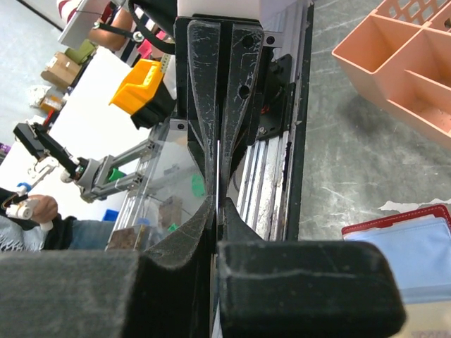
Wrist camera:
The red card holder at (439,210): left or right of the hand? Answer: Right, as far as I can tell.
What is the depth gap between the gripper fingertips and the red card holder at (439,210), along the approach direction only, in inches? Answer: The red card holder at (439,210): 2.1 inches.
